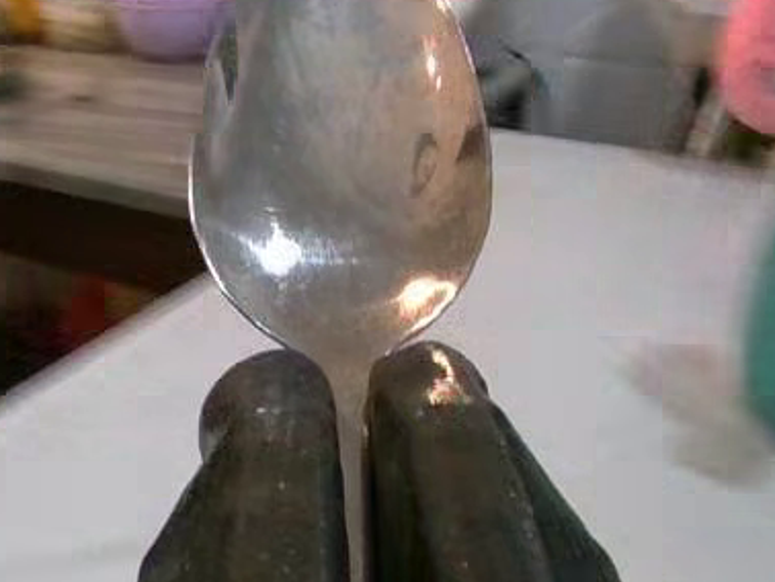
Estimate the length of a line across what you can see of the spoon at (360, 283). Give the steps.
Physical size: about 3.6 cm
Endpoints: (203, 257), (453, 299)
Size in pixels = sqrt((453 - 203)^2 + (299 - 257)^2) = 254 px
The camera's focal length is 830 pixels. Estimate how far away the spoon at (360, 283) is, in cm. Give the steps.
Distance = focal length * physical size / size in pixels = 830 * 3.6 / 254 = 11.8 cm
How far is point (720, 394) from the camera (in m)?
0.323
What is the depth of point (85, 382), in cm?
31.0
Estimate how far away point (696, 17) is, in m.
0.764
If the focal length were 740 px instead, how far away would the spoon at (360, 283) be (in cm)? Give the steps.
Distance = focal length * physical size / size in pixels = 740 * 3.6 / 254 = 10.5 cm
